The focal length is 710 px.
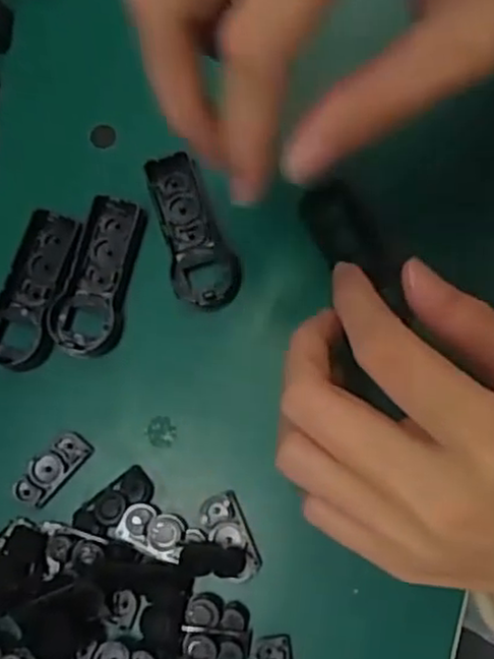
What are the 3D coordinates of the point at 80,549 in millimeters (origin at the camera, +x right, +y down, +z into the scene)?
(-53, 71, 228)

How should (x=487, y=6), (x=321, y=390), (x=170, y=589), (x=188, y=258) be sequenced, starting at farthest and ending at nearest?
(x=188, y=258)
(x=170, y=589)
(x=321, y=390)
(x=487, y=6)

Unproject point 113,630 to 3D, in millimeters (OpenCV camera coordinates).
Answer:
(-42, 95, 223)

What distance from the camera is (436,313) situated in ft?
0.610

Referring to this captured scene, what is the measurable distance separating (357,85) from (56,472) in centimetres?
15.5

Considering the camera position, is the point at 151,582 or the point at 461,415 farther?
the point at 151,582

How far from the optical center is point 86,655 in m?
0.220

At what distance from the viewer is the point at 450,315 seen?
0.610 ft

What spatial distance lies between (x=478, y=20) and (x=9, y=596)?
20.9cm

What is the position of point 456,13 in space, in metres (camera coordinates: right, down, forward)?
(0.047, -0.070, 0.159)

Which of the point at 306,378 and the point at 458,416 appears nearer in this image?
the point at 458,416

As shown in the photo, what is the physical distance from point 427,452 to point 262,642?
95 mm

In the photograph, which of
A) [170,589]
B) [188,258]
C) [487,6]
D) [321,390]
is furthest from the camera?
[188,258]

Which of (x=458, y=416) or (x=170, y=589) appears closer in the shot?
(x=458, y=416)

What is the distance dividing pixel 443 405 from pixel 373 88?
76 millimetres

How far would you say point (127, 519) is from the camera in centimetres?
22.8

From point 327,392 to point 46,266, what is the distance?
124 millimetres

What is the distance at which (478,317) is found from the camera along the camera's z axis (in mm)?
186

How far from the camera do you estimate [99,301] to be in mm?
252

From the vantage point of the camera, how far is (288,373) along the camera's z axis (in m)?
0.188

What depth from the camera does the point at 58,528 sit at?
0.234 metres

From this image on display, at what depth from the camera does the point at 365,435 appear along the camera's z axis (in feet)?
0.572

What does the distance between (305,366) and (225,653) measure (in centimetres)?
10.1
